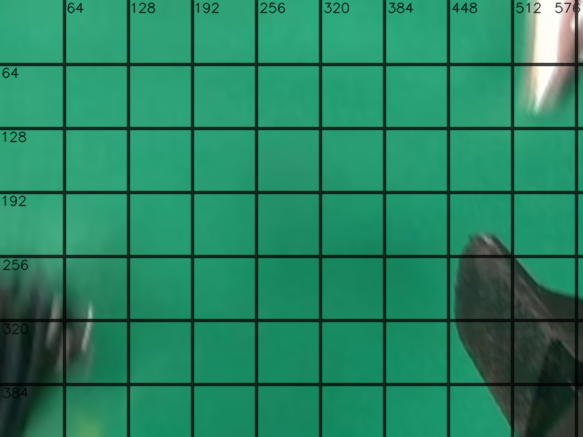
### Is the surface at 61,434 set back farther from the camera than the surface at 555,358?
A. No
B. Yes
B

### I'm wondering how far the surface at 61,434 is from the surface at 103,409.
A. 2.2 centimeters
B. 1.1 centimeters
A

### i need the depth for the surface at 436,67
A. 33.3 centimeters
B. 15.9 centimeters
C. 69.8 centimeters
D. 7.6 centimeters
A

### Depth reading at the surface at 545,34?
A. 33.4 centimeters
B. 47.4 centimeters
A

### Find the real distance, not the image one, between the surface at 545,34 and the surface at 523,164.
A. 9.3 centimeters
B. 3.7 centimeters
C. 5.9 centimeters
C

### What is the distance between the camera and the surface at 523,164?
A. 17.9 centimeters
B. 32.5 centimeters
B

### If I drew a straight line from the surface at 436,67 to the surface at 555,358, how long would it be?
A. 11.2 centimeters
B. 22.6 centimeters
B

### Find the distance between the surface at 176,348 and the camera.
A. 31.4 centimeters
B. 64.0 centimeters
A

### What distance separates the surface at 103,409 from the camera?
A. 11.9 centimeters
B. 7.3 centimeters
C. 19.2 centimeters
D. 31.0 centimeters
D

